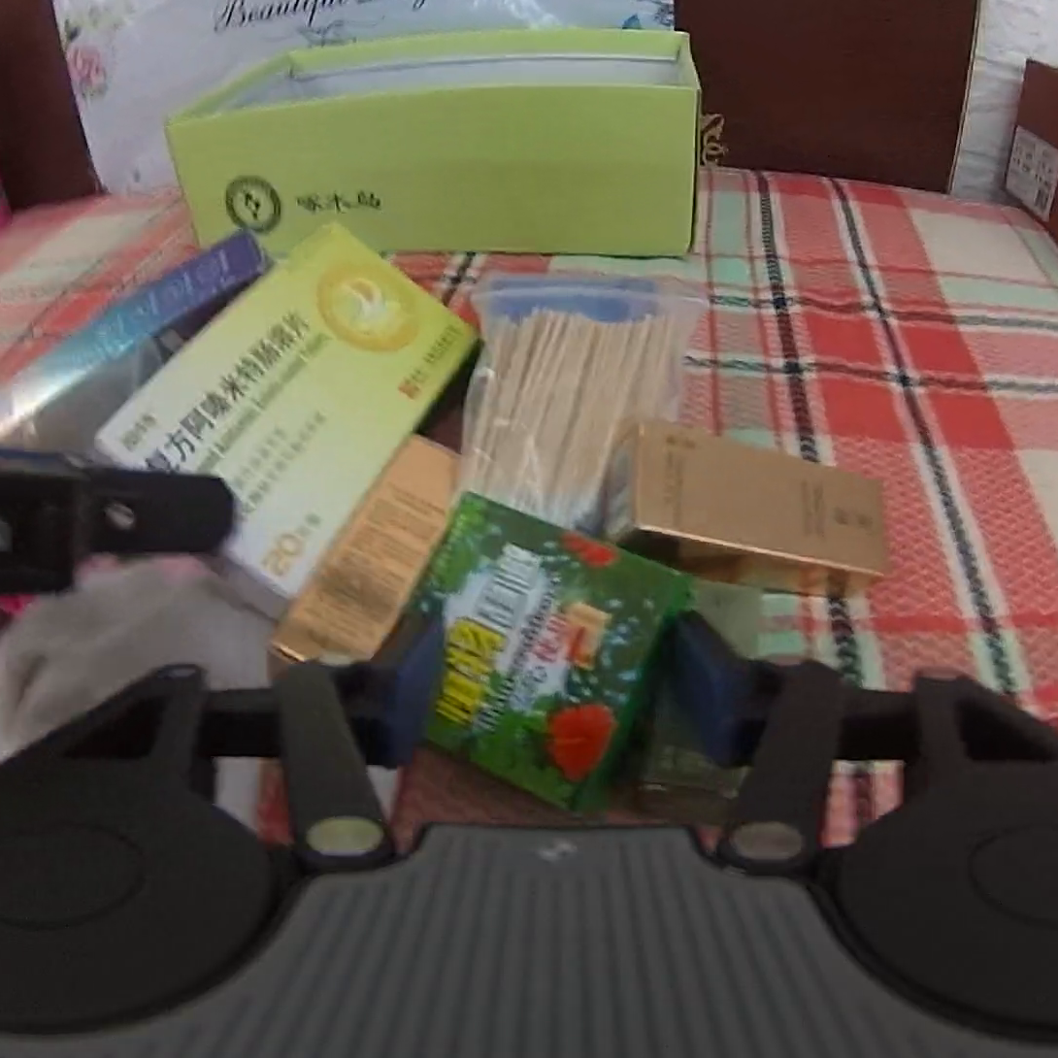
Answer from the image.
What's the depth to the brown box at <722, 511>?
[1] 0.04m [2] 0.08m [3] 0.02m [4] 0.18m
[4]
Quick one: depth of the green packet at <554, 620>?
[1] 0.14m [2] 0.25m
[1]
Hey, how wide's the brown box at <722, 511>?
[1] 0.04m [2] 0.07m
[1]
